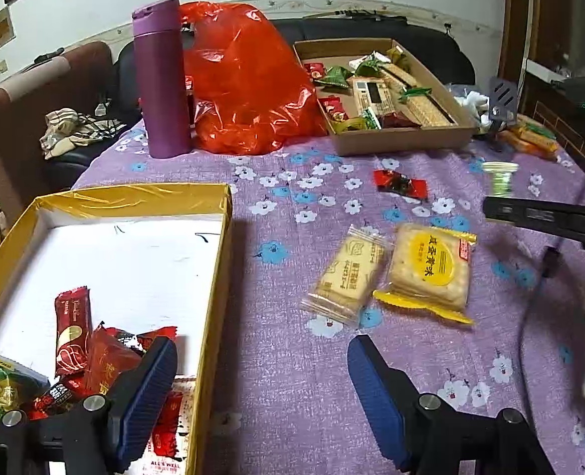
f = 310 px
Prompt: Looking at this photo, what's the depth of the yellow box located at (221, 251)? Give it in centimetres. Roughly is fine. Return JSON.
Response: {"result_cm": 22}

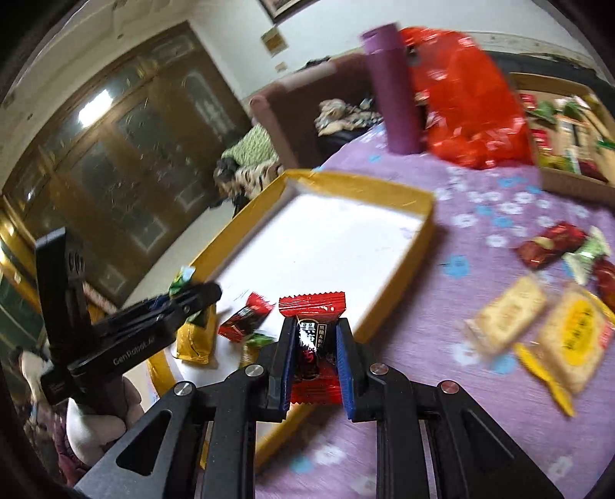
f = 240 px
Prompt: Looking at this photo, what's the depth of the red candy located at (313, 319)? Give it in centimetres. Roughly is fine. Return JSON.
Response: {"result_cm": 12}

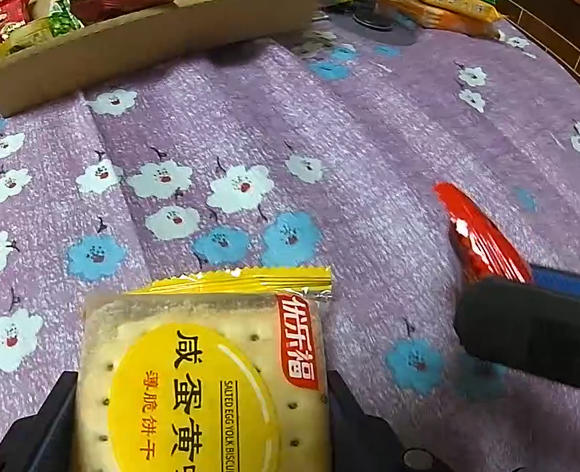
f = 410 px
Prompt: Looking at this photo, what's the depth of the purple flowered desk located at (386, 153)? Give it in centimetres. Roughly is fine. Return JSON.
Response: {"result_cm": 20}

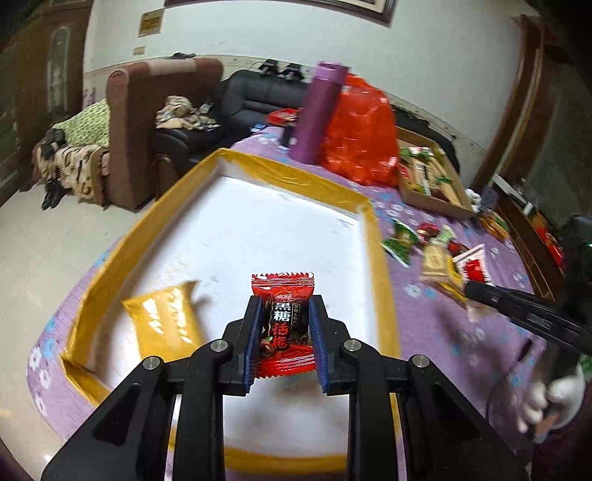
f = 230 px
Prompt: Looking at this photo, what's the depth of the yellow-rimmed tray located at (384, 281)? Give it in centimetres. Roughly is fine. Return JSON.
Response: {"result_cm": 21}

